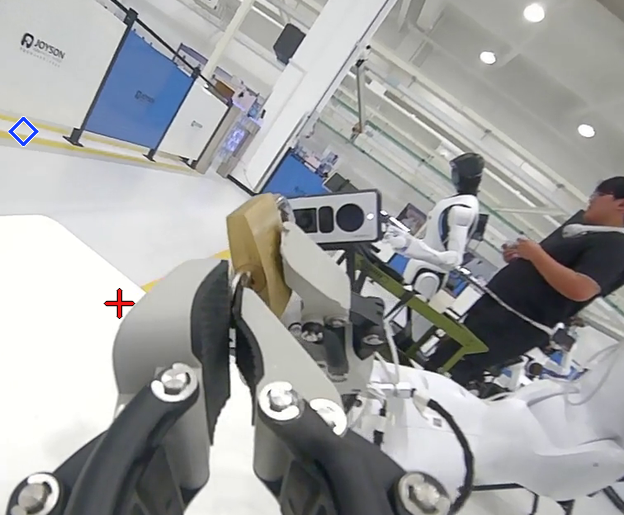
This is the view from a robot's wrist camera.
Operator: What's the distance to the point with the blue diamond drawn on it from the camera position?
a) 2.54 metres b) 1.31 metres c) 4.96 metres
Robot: a
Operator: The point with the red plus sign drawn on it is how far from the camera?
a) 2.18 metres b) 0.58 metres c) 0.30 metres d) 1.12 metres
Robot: b
